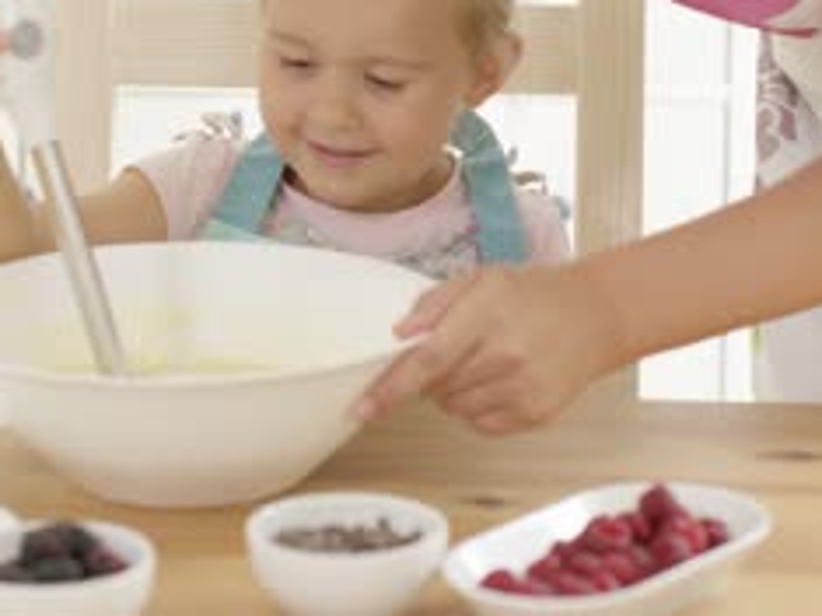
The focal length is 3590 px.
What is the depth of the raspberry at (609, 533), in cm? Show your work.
Endpoints: (577, 540), (634, 534)
Actual span ≈ 2.6 cm
Span in pixels = √((634 - 577)² + (540 - 534)²) = 57 px
Depth = focal length · actual span / span in pixels = 3590 · 2.6 / 57 = 163.8 cm
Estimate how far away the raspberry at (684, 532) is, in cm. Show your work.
Endpoints: (652, 540), (709, 540)
Actual span ≈ 2.6 cm
Span in pixels = 709 - 652 = 57 px
Depth = focal length · actual span / span in pixels = 3590 · 2.6 / 57 = 163.8 cm
